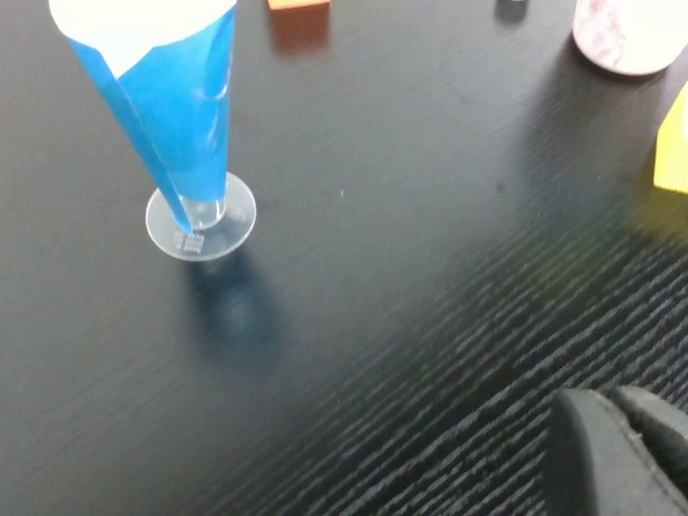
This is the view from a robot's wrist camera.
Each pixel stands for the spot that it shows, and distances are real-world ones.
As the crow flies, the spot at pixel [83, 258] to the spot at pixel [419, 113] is 18.1 centimeters.
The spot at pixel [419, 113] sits 36.8 centimeters from the camera.
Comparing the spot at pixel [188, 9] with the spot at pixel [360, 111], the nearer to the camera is the spot at pixel [188, 9].
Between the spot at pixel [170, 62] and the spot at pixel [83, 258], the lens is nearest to the spot at pixel [170, 62].
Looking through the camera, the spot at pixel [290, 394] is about 28.3 centimeters away.
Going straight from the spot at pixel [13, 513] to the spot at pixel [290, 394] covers 10.9 centimeters.
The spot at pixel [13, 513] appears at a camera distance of 25.7 centimeters.
